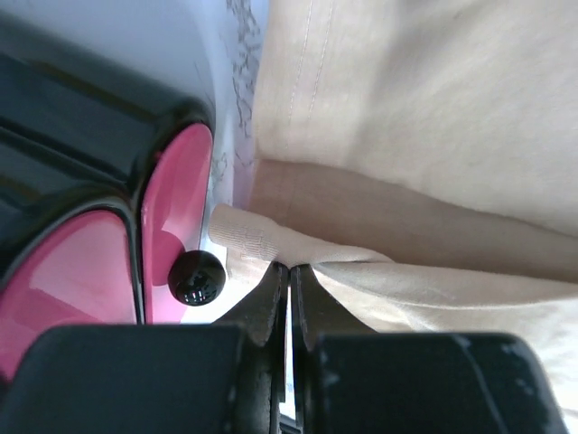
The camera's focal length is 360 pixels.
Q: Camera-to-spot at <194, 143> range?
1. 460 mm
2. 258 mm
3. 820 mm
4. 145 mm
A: 4
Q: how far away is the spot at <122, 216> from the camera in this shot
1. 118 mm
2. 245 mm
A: 1
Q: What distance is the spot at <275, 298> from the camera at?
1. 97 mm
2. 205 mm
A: 1
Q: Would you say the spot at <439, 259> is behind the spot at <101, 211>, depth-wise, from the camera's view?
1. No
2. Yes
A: 2
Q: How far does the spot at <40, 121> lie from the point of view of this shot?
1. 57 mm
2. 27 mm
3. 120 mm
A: 3
